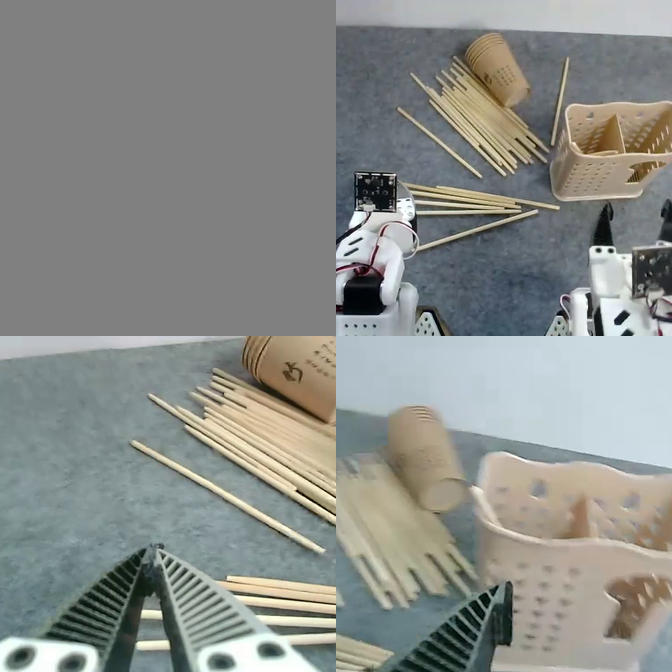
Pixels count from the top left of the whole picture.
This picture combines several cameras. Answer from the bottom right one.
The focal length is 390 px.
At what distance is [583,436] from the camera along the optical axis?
0.58 meters

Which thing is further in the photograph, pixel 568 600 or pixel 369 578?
pixel 369 578

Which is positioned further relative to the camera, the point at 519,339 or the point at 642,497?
the point at 519,339

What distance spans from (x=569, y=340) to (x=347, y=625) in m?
0.40

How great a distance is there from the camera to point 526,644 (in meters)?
0.29

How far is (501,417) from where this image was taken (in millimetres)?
574

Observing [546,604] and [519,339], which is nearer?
[546,604]

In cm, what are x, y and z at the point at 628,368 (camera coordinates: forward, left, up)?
(50.5, -16.1, 17.6)

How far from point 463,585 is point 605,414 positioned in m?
0.33

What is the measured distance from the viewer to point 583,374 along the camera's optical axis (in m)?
0.52

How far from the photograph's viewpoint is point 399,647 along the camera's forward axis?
0.32 metres

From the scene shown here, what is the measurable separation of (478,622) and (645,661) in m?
0.28

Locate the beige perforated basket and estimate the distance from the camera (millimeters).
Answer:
(598, 559), 224 millimeters

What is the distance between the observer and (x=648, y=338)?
479 millimetres

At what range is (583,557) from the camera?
223mm

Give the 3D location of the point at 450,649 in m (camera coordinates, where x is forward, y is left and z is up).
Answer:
(0.095, 0.013, -0.035)

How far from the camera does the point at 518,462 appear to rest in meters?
0.28

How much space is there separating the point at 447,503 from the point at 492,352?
0.695 ft
